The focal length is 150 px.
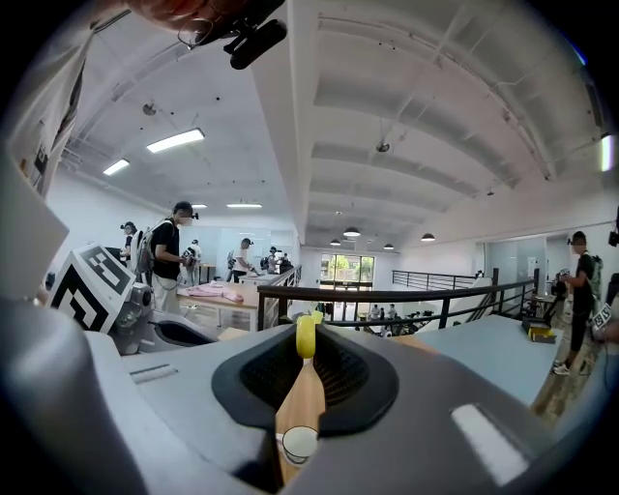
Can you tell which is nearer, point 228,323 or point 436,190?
point 228,323

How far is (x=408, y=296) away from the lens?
0.98m

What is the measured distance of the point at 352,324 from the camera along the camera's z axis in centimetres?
99.2

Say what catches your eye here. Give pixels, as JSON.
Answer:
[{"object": "cup", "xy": [297, 444]}, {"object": "brush handle", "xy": [305, 334]}]

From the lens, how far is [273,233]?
18.896ft

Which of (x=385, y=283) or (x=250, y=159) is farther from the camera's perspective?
(x=385, y=283)

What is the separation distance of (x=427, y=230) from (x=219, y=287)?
7267 millimetres

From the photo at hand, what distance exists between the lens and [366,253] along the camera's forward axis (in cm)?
665.2

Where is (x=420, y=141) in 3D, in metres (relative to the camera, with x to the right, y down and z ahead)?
(2.254, -2.235, 2.131)

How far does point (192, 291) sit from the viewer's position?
1.32 metres

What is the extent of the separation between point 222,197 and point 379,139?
18.080 ft

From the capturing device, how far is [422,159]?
260.5 cm

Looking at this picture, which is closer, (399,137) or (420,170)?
(399,137)

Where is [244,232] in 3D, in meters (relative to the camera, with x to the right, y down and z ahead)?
(-2.605, -0.733, 5.487)

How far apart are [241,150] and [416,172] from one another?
4370mm

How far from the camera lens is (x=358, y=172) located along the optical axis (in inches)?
137.68

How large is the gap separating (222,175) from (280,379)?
5.08 metres

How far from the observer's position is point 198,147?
252.0 centimetres
